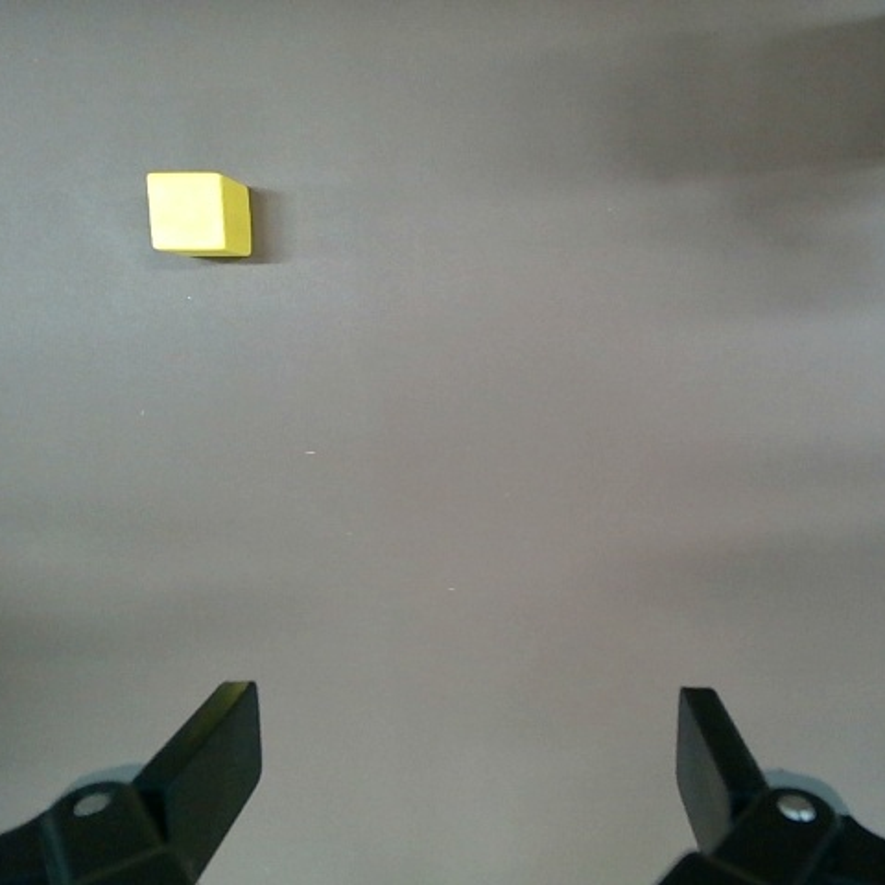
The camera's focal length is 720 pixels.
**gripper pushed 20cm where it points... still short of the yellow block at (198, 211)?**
Yes.

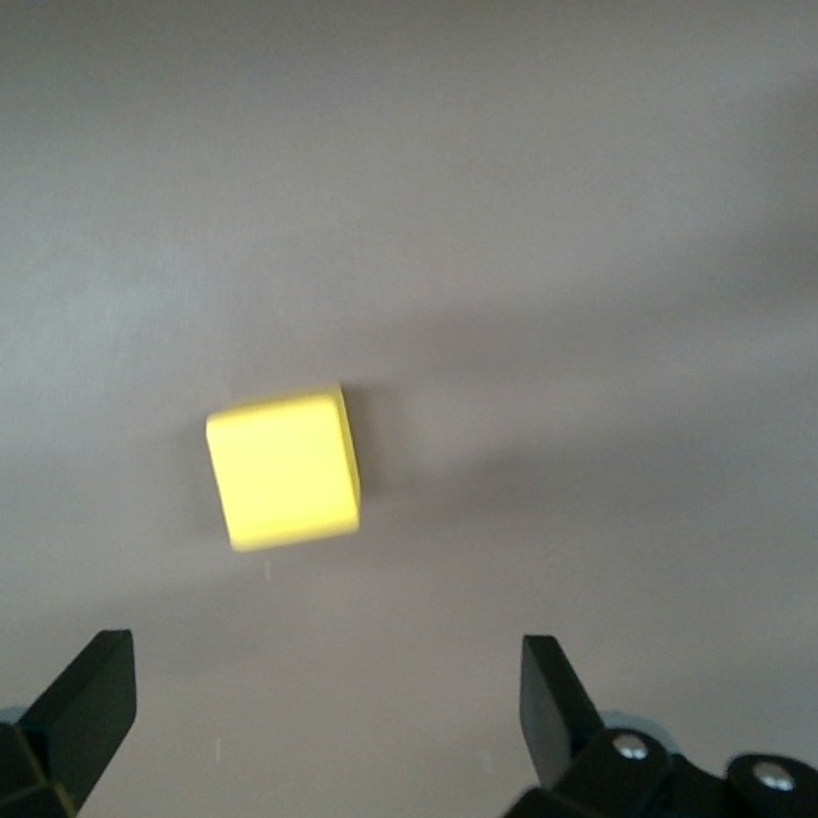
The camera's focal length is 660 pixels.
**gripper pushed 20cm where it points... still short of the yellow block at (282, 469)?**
No.

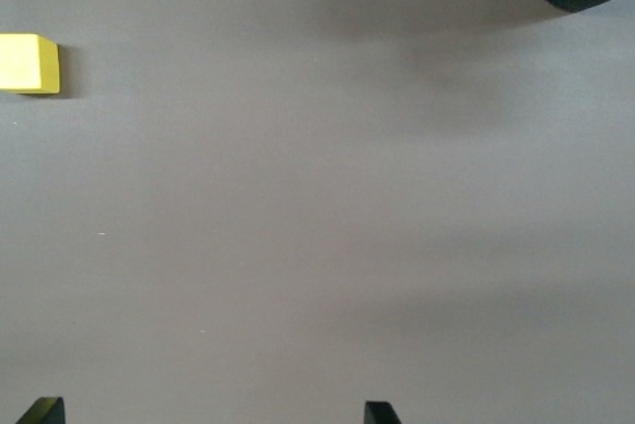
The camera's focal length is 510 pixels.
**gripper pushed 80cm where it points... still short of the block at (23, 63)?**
No.

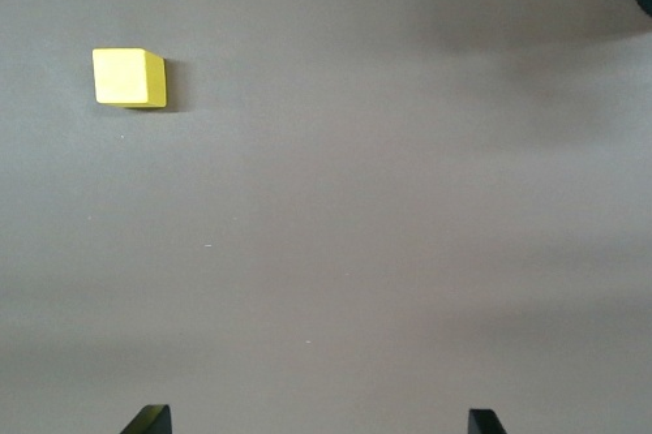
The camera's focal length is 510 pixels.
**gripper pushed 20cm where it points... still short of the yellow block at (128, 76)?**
Yes.

